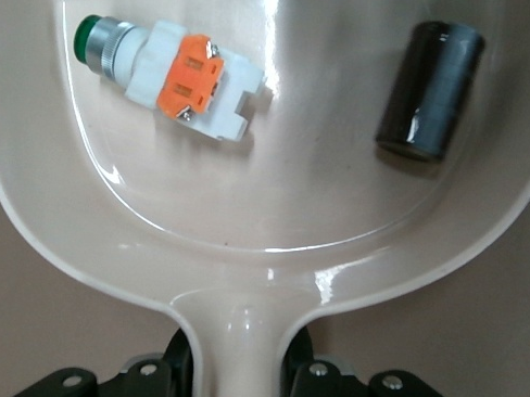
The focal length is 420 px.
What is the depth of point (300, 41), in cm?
19.9
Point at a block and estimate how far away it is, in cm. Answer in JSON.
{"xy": [430, 91], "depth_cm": 17.5}
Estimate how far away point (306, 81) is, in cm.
19.9
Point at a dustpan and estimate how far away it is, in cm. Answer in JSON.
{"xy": [278, 178], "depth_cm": 20.0}
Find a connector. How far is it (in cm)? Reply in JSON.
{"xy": [175, 82], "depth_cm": 18.1}
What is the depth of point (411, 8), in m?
0.19
